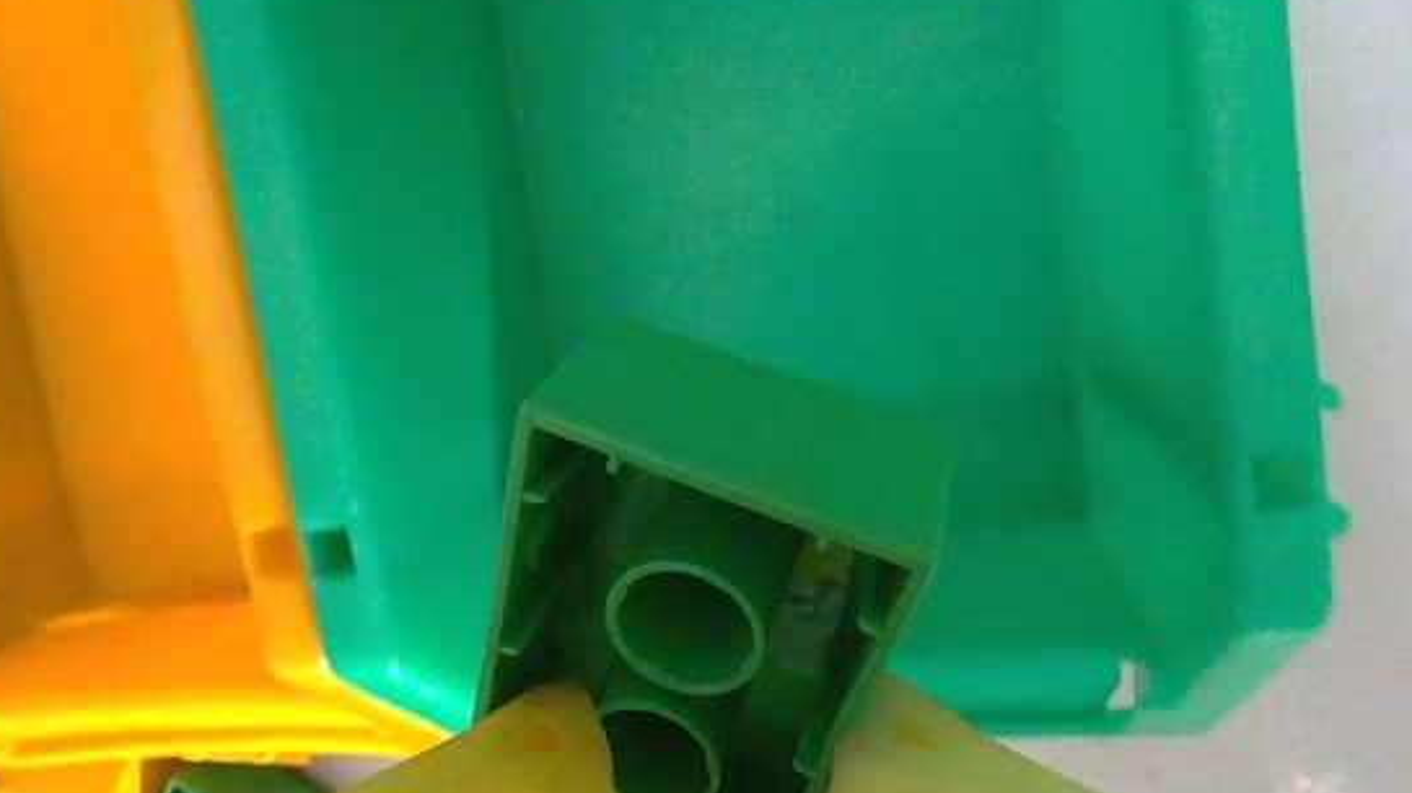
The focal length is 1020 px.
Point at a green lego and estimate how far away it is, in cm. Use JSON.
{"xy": [724, 540], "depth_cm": 7.8}
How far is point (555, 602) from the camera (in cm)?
8.8
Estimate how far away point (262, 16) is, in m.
0.120
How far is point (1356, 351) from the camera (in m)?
0.175
